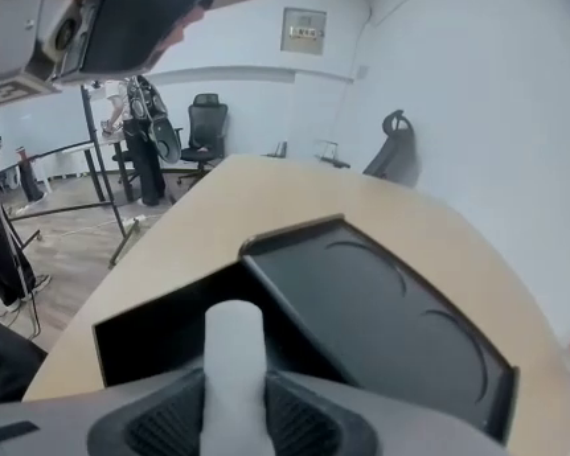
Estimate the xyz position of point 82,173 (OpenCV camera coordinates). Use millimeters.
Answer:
(-3567, -1237, 2541)

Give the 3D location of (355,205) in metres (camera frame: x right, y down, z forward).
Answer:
(0.184, -0.061, 0.540)

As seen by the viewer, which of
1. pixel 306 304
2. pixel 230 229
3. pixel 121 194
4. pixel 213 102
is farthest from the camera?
pixel 213 102

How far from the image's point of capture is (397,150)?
1.172m

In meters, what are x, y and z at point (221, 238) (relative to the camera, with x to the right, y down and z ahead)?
(-0.100, 0.015, 0.307)

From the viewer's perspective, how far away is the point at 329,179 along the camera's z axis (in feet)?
2.388

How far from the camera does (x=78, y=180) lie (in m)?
2.426

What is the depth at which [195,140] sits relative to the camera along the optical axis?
8.055 ft

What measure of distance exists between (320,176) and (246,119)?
234.4 centimetres

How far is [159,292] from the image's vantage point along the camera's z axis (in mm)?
192

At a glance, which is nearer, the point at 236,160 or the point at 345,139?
the point at 236,160

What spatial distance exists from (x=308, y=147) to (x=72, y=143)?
2.584 metres

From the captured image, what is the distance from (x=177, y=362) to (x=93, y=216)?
8.139ft

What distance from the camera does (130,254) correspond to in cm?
23.5

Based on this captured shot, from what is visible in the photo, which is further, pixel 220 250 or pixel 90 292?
pixel 90 292

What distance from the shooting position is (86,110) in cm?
73.6

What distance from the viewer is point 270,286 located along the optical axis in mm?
144

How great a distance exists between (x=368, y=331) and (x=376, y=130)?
2100 millimetres

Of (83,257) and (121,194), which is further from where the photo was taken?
(121,194)

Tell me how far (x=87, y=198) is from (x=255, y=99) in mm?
2581

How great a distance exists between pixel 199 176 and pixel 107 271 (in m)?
1.860

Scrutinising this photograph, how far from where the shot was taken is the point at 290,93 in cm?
243.4

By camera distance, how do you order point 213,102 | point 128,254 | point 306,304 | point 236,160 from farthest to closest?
point 213,102
point 236,160
point 128,254
point 306,304
